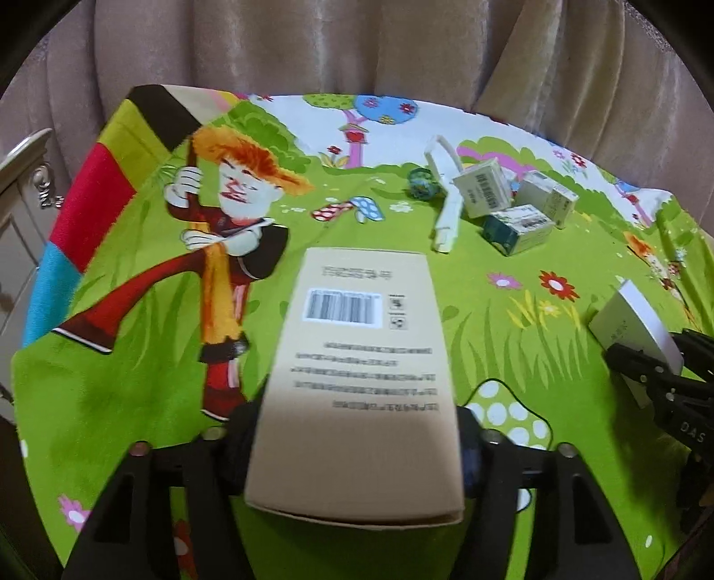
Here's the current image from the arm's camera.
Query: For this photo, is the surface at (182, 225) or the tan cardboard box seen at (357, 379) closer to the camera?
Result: the tan cardboard box seen at (357, 379)
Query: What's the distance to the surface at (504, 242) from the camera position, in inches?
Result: roughly 7.5 inches
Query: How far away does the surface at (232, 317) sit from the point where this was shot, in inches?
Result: roughly 5.8 inches
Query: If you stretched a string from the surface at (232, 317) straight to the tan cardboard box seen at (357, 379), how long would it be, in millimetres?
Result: roughly 96 millimetres
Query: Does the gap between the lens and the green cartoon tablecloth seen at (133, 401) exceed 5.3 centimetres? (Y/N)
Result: Y
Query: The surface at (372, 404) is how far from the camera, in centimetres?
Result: roughly 7.9 centimetres
